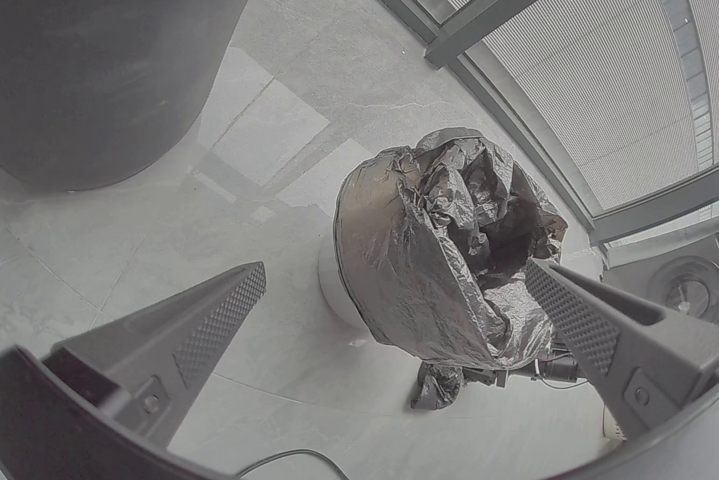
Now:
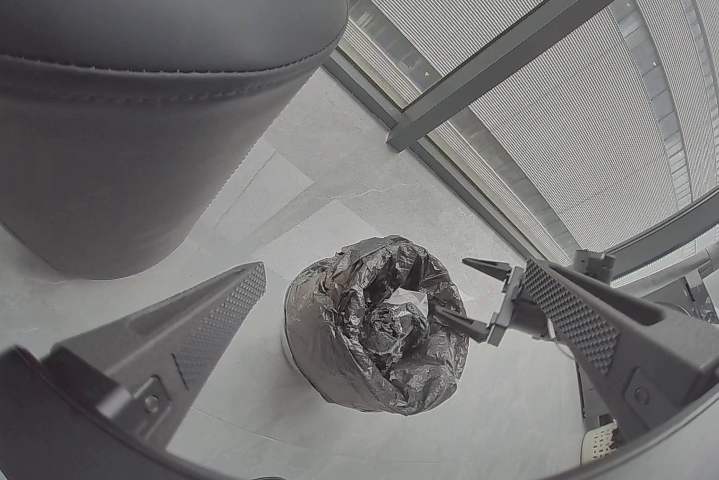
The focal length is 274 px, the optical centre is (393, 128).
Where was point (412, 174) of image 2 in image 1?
[452, 93]
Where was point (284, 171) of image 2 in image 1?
[313, 71]
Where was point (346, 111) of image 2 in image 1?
[380, 20]
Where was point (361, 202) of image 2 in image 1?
[401, 115]
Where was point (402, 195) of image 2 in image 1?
[443, 113]
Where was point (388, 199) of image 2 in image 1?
[429, 115]
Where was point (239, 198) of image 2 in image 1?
[259, 97]
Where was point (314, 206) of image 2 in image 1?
[349, 113]
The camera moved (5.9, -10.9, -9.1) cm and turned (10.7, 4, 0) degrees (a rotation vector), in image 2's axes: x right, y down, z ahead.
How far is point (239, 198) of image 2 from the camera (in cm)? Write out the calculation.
Same point in image 1: (259, 97)
Lens distortion: too large to triangulate
Depth by eye ≈ 47.6 cm
